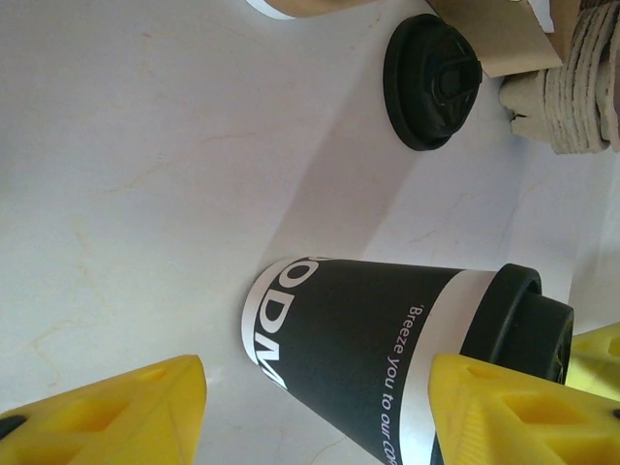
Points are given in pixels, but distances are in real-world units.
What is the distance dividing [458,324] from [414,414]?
0.094 ft

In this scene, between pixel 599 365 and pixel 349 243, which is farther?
pixel 349 243

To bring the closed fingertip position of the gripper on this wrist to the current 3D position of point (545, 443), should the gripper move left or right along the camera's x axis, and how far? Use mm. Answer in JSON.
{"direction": "right", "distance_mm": 34}

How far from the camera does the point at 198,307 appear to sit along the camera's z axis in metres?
0.17

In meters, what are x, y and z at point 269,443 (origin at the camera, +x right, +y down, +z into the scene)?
(-0.023, 0.118, 0.211)

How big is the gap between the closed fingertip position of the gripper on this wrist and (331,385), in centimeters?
4.2

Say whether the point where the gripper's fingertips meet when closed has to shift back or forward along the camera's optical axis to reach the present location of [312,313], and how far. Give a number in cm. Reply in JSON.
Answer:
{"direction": "forward", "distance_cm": 5.5}

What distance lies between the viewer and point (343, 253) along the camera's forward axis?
23.3 cm

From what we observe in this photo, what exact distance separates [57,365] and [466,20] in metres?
0.31

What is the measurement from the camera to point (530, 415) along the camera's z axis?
7.2 centimetres

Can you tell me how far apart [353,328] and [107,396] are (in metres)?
0.08

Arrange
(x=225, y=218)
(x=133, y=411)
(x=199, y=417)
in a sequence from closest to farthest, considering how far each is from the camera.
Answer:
1. (x=133, y=411)
2. (x=199, y=417)
3. (x=225, y=218)

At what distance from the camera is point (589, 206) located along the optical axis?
0.62 m

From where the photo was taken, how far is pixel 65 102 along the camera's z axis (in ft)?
0.42

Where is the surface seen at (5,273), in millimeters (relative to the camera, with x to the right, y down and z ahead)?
(-100, 14, 123)

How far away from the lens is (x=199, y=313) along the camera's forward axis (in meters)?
0.17

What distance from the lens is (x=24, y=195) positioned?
4.89 inches

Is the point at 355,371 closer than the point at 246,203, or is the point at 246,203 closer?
the point at 355,371

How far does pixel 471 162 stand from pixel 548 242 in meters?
0.26

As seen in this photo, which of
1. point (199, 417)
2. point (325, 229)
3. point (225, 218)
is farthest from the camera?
point (325, 229)

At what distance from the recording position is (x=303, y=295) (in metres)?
0.16

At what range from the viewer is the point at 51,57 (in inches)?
4.91

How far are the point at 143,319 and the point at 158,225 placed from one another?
3.9 cm

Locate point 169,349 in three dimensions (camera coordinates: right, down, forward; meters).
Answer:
(-0.061, 0.051, 0.165)

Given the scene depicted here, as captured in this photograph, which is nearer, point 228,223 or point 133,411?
point 133,411

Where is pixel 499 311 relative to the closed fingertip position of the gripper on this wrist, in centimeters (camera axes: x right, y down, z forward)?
(5.3, -1.2, 1.5)

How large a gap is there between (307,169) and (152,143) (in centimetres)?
8.2
